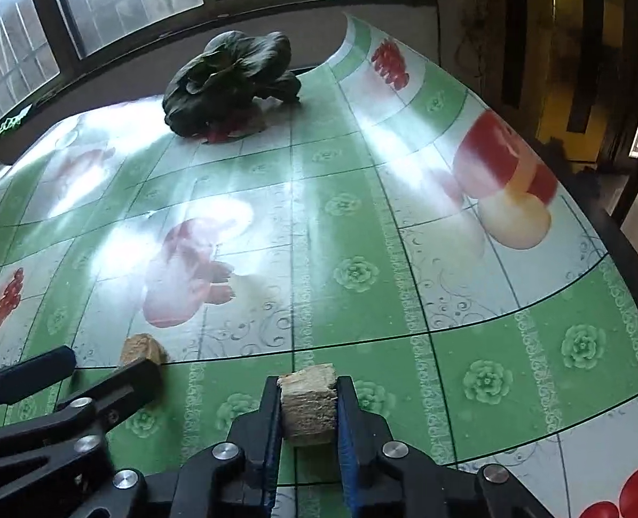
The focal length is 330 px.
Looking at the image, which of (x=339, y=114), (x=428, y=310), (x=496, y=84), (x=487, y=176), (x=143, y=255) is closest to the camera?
(x=428, y=310)

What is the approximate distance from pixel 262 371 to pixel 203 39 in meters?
1.184

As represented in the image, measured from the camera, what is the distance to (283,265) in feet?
0.594

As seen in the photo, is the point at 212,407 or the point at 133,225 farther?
the point at 133,225

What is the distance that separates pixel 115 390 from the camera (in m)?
0.099

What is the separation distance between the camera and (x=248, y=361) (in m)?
0.142

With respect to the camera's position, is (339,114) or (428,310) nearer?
(428,310)

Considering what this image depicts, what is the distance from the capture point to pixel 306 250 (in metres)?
0.186

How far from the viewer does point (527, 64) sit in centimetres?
86.3

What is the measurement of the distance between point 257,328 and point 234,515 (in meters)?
0.101

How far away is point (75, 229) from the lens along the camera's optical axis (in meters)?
0.255

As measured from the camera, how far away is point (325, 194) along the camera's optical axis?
0.722 ft

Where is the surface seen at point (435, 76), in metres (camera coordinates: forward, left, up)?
(0.218, -0.091, 0.145)

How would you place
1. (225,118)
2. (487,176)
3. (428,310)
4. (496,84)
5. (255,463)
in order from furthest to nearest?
(496,84) > (225,118) > (487,176) > (428,310) > (255,463)

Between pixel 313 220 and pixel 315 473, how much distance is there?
0.474ft

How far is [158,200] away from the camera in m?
0.254

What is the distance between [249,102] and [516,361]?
0.375 m

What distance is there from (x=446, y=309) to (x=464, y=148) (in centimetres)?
11.4

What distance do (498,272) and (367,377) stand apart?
0.280ft

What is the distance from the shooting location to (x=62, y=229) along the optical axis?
26.3 cm

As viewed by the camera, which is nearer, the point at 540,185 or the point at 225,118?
the point at 540,185

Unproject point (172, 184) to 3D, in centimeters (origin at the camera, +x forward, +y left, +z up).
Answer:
(26.8, 12.8, 6.9)

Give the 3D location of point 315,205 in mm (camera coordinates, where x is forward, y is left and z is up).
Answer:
(214, 2, 35)
